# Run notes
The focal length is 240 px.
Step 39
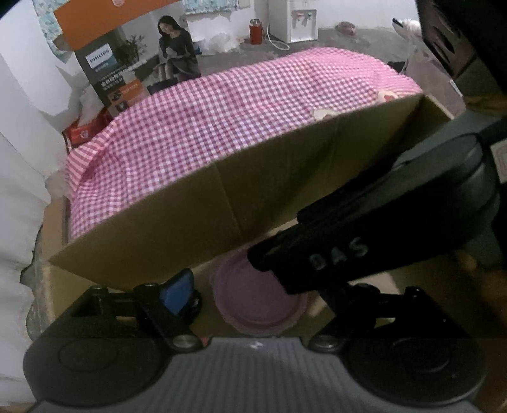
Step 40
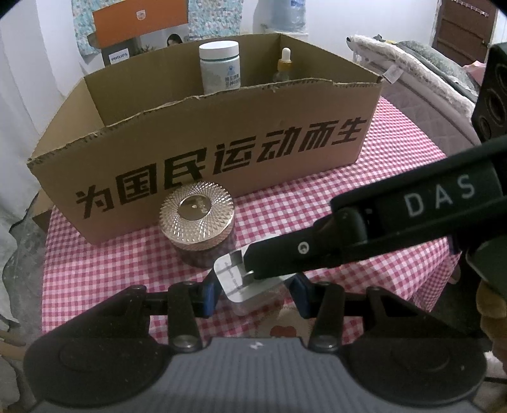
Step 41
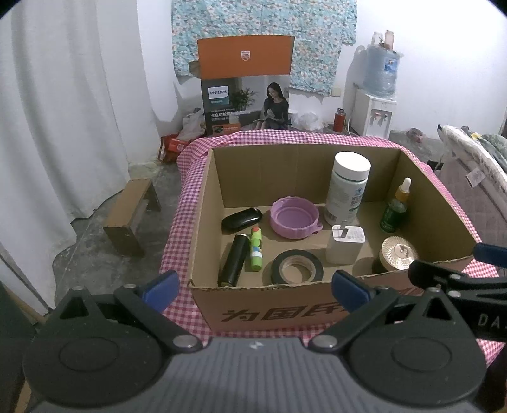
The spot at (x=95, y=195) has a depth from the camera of 1134 millimeters.
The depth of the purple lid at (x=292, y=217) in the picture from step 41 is 353 millimeters.
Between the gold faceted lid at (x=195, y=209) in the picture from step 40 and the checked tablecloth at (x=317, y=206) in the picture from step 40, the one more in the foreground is the gold faceted lid.
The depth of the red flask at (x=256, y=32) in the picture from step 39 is 1172 millimeters.
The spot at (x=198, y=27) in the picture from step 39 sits 1093 millimeters from the camera.
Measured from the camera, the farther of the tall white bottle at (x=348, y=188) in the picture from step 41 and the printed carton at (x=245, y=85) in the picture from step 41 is the printed carton.
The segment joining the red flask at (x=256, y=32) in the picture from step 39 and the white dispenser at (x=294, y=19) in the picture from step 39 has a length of 261 millimeters.
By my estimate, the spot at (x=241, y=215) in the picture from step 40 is 212 millimeters from the camera.
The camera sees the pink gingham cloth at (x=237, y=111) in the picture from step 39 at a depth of 280 millimeters.
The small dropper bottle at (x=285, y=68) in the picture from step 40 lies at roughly 263 millimeters from the camera.
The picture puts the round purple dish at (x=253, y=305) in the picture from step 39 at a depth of 178 millimeters.
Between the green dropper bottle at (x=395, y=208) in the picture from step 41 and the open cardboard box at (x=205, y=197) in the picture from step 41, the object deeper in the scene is the green dropper bottle.
